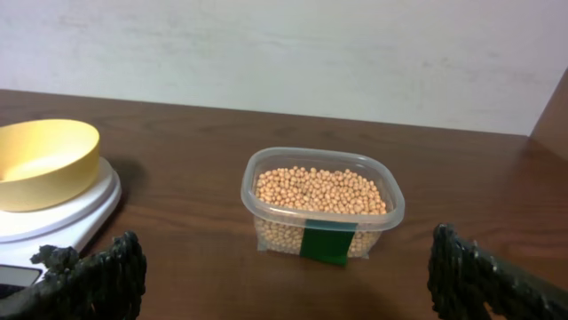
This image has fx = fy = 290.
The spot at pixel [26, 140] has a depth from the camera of 31.5cm.
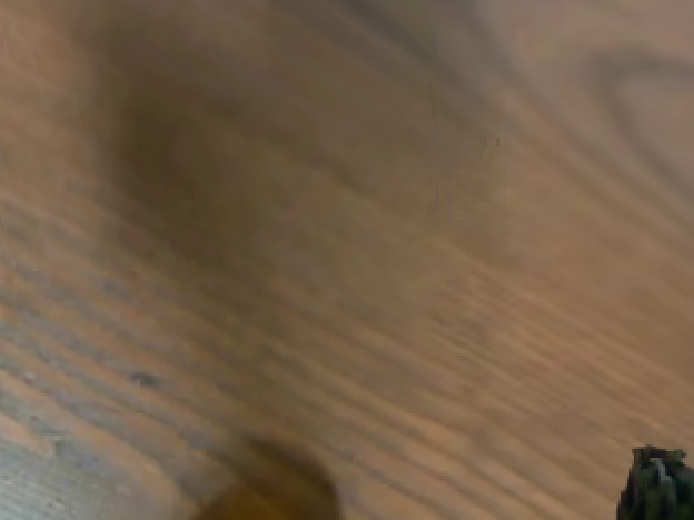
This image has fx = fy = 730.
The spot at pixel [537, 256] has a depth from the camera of 32.5cm.
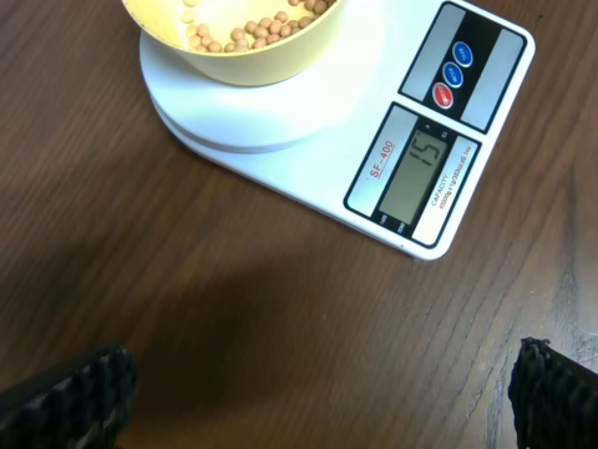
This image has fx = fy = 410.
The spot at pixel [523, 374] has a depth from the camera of 9.2cm.
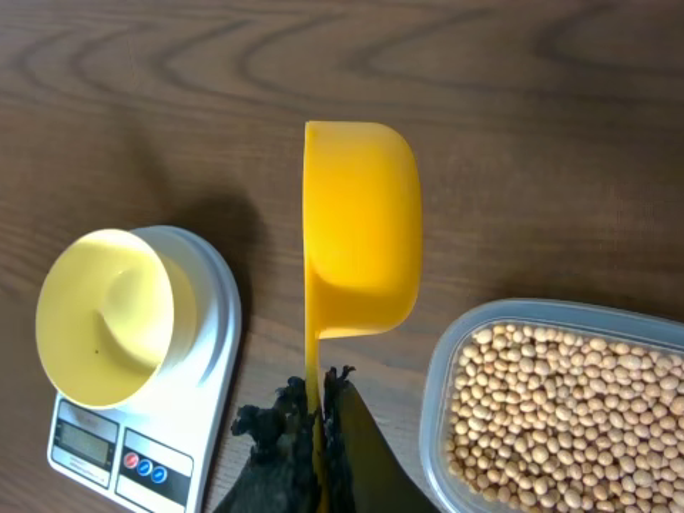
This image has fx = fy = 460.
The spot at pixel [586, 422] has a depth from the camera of 24.1cm.
